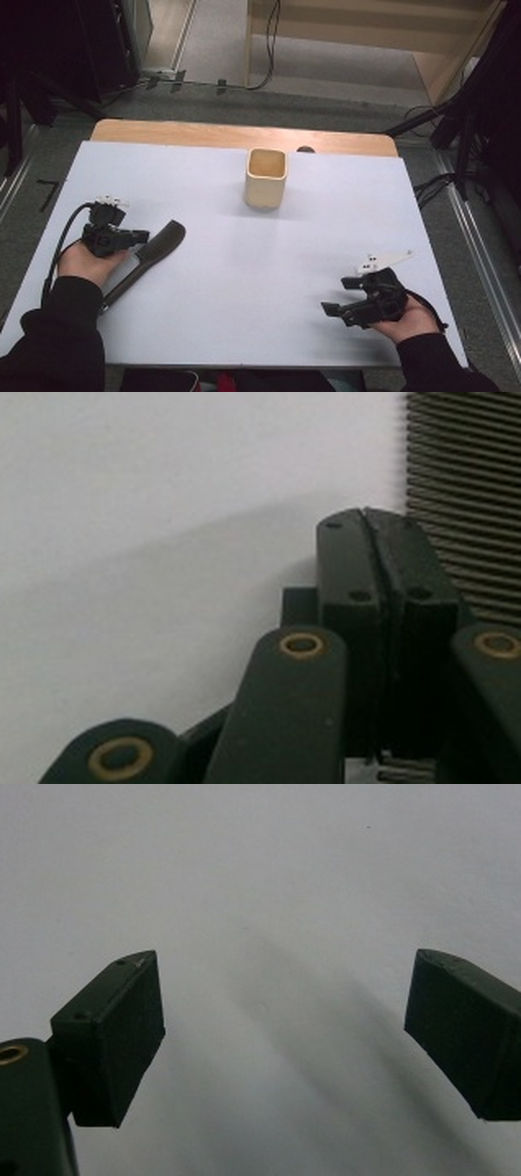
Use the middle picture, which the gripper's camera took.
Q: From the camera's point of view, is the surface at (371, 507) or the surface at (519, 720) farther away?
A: the surface at (371, 507)
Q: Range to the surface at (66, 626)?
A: 10.2 cm
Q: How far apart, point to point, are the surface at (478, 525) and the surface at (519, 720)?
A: 5.7 cm
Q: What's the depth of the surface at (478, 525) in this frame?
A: 10.6 cm
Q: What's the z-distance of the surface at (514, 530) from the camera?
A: 10.7 cm
